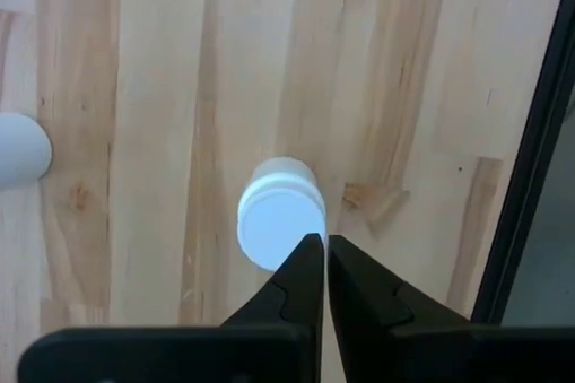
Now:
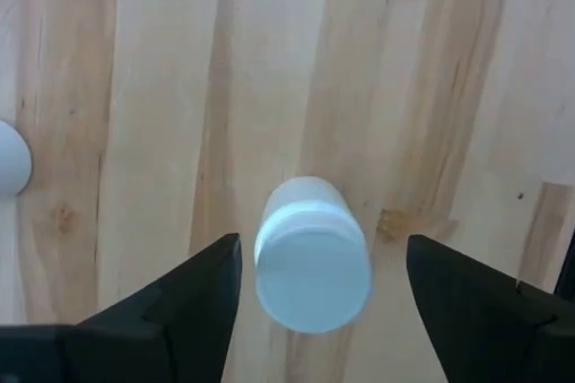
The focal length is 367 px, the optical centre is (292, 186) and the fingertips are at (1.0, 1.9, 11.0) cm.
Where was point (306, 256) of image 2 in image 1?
[276, 212]
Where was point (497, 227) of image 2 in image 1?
[442, 196]
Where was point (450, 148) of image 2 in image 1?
[400, 131]
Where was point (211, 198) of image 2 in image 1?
[203, 176]
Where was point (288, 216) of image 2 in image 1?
[264, 183]
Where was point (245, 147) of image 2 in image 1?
[230, 134]
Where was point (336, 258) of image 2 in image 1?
[298, 213]
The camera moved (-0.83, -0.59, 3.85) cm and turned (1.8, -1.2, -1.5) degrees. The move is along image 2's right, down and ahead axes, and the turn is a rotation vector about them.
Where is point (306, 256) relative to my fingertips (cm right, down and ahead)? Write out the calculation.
Same point in image 1: (276, 212)
Lens distortion: small
With the camera's turn undone = (276, 212) rotated by (-1.8, 1.2, 1.5) degrees = (283, 223)
Parallax in y = 223 − 256 = -33 px
Pixels from centre = 223 − 186 = 37 px
Depth = (focal length × move down − pixels from centre × move ahead) ÷ parallax = (367 × (-0.59) − 37 × 3.85) ÷ (-33) = (-216.53 − 142.45) ÷ (-33) = -358.98 ÷ (-33) = 10.9 cm
Right of the camera = (x − centre x) × depth ÷ focal length = (306 − 292) × 10.9 ÷ 367 = 0.4 cm
Down from the camera = (y − centre y) × depth ÷ focal length = (256 − 186) × 10.9 ÷ 367 = 2.1 cm
From the fingertips = (right, down, depth) − fingertips = (0.4, 2.1, 10.9) − (1.0, 1.9, 11.0) = (-0.6, 0.2, -0.1) cm
Between the fingers? yes
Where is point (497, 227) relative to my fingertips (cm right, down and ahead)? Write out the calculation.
Same point in image 1: (442, 196)
Lens distortion: small
With the camera's turn undone = (442, 196) rotated by (-1.8, 1.2, 1.5) degrees = (451, 212)
Parallax in x = 451 − 497 = -46 px
Pixels from centre = 451 − 292 = 159 px
Depth = (focal length × move right − pixels from centre × move ahead) ÷ parallax = (367 × (-0.83) − 159 × 3.85) ÷ (-46) = (-304.61 − 612.15) ÷ (-46) = -916.76 ÷ (-46) = 19.9 cm
Right of the camera = (x − centre x) × depth ÷ focal length = (497 − 292) × 19.9 ÷ 367 = 11.1 cm
Down from the camera = (y − centre y) × depth ÷ focal length = (227 − 186) × 19.9 ÷ 367 = 2.2 cm
From the fingertips = (right, down, depth) − fingertips = (11.1, 2.2, 19.9) − (1.0, 1.9, 11.0) = (10.1, 0.3, 8.9) cm
Between the fingers? no
